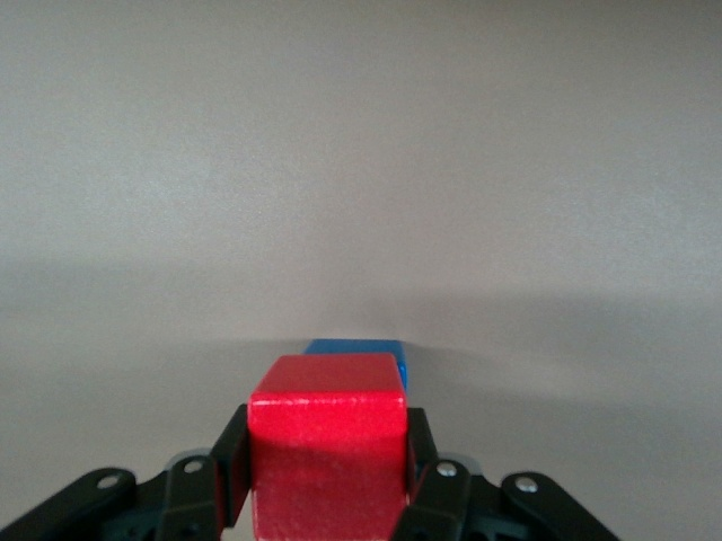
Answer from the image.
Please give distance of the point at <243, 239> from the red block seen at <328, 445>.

5.3 inches

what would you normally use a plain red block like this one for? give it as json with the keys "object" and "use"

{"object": "red block", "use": "stacking or building"}

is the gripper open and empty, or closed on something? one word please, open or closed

closed

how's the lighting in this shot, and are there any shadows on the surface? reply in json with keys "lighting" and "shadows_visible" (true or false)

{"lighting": "dim and soft", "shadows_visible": true}

